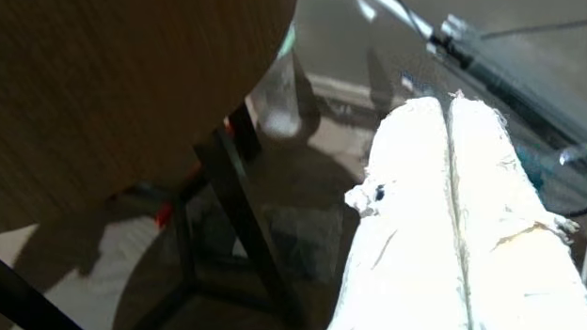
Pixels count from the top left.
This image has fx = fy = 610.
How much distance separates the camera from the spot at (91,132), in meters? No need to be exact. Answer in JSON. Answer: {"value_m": 0.34}
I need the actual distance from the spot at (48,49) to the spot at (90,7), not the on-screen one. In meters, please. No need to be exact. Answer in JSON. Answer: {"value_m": 0.03}
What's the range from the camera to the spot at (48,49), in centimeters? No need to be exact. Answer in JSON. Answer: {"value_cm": 29}
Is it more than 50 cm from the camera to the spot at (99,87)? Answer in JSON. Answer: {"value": false}
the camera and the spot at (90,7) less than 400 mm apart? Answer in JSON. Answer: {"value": true}
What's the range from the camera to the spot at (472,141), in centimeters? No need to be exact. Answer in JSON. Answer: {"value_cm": 10}
